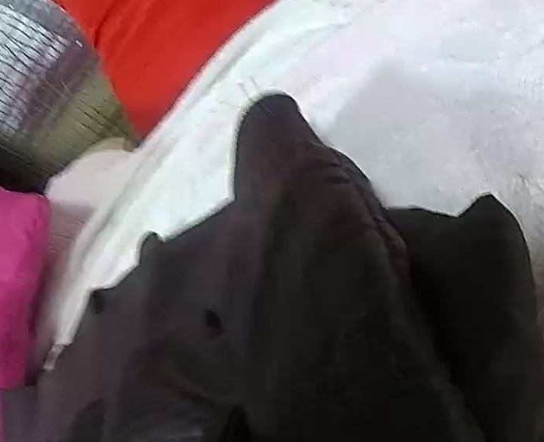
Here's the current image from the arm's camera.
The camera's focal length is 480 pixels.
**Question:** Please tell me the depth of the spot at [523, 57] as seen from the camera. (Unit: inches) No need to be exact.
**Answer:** 7 in

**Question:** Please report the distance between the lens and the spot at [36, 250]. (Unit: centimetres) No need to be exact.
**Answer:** 44 cm

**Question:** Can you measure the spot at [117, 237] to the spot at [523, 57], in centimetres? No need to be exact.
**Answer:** 36 cm

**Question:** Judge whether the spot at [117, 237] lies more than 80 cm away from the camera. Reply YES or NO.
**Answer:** NO

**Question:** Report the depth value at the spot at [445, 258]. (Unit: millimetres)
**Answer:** 113 mm

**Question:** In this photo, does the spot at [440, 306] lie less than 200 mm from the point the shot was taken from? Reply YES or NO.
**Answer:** YES

